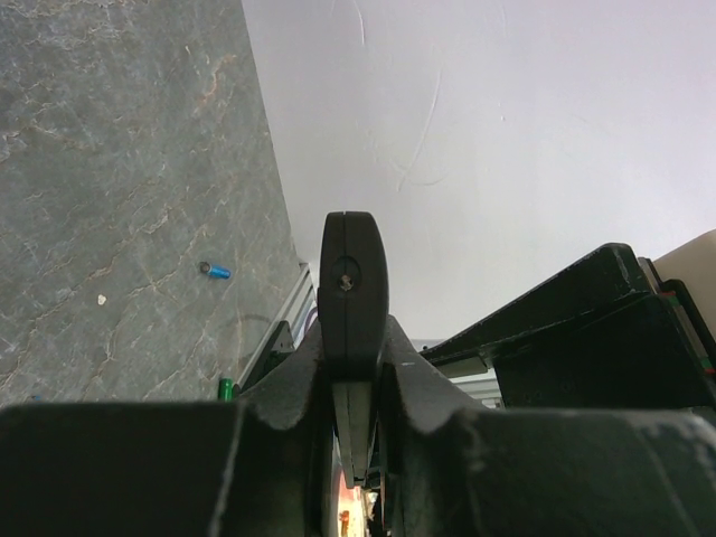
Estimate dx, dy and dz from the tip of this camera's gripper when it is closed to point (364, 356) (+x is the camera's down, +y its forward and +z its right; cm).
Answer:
(-0.3, -6.5, 0.2)

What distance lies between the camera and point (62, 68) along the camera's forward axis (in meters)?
0.263

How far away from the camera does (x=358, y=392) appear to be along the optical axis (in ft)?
0.300

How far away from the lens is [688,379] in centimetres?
14.2

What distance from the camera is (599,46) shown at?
0.651 meters

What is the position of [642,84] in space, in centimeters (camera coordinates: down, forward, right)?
(-28.4, 66.6, 42.6)

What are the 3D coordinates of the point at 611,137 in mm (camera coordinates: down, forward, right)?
(-212, 696, 395)

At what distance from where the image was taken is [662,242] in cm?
75.3

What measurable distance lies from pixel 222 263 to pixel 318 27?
0.420m

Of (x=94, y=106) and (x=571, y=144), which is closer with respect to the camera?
(x=94, y=106)

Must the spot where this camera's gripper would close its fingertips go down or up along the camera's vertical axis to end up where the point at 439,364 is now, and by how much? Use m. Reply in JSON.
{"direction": "down", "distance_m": 0.021}

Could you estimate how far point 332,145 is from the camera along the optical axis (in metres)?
0.715

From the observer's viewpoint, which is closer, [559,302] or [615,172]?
[559,302]

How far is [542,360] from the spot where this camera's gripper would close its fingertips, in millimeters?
97

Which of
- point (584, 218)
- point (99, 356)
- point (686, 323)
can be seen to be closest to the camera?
point (686, 323)

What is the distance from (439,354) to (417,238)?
59.2cm

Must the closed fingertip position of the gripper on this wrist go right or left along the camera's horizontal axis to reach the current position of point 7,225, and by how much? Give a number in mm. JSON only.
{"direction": "left", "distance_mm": 174}

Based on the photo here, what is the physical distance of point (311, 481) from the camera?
7.4 cm

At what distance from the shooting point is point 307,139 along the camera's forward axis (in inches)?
28.01

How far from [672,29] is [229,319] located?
2.429 ft

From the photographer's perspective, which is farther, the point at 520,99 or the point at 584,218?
the point at 584,218

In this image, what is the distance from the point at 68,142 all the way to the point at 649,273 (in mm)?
311

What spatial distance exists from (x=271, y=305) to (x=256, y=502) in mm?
542

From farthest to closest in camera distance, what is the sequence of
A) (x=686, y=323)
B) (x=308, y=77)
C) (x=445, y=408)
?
1. (x=308, y=77)
2. (x=686, y=323)
3. (x=445, y=408)

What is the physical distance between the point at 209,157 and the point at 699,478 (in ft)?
1.572

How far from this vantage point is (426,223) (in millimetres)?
758

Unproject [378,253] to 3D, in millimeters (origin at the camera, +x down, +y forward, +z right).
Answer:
(-3, 89, 3)
